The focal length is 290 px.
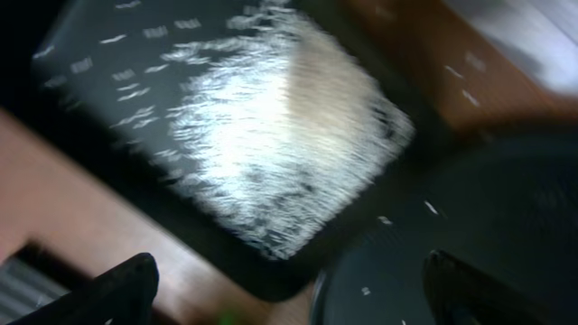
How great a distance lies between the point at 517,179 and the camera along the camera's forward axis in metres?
0.240

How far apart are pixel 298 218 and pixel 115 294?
0.602ft

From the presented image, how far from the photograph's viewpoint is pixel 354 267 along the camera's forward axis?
0.854 ft

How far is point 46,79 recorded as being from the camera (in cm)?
21.7

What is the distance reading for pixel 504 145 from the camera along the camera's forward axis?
0.230 meters

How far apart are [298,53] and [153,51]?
0.105 metres

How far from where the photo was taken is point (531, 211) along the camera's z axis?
0.817ft

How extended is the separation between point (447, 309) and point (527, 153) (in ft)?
0.708

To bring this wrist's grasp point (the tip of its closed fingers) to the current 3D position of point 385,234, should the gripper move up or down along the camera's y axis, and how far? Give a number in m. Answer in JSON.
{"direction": "down", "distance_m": 0.027}

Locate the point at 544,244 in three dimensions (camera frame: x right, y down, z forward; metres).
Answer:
(0.226, 0.071, 0.258)

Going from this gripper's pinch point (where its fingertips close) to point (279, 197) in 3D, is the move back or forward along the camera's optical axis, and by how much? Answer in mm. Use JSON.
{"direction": "forward", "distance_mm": 148}

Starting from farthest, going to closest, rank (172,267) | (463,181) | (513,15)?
(172,267) → (463,181) → (513,15)

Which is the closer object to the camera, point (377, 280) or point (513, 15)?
point (513, 15)

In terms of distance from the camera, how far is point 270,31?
0.208 m

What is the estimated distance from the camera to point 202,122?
0.226 meters

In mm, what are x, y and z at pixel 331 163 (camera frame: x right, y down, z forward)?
(33, 0, 235)

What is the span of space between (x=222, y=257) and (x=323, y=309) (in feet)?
0.361

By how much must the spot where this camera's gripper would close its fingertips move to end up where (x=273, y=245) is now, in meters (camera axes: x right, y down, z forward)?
(-0.014, 0.037, 0.161)

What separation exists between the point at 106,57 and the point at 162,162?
86mm

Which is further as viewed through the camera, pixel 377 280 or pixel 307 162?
pixel 377 280

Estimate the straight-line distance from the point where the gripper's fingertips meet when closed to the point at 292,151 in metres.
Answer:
0.144

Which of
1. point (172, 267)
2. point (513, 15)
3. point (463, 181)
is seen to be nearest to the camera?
point (513, 15)

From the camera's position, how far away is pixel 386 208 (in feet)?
0.803

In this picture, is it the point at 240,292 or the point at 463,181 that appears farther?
the point at 240,292

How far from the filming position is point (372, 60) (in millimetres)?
213

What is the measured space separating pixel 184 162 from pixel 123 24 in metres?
0.108

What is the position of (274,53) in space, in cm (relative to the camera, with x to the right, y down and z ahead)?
(-1.2, -8.0, 21.2)
